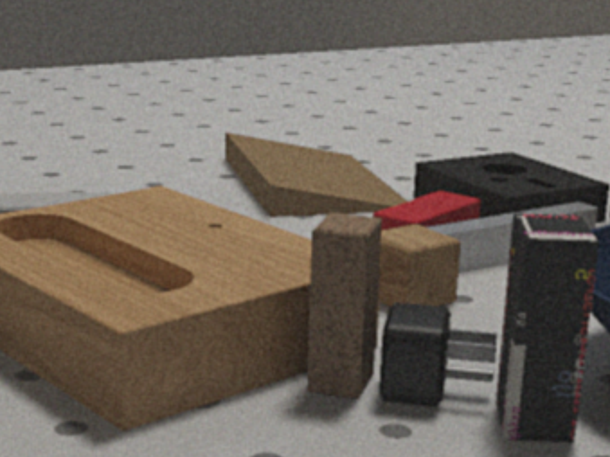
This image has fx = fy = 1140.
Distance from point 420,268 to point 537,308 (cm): 12.6 centimeters
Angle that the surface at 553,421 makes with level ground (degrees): 90°
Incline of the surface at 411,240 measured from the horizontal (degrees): 1°
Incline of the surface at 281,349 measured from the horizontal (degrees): 90°
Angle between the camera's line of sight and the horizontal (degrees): 16°
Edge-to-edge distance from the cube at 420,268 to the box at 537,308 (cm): 9.1 centimeters
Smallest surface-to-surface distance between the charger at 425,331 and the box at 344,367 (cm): 0.4 centimeters
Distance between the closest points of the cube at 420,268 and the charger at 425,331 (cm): 6.1 centimeters
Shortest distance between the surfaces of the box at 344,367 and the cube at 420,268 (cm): 6.7 centimeters
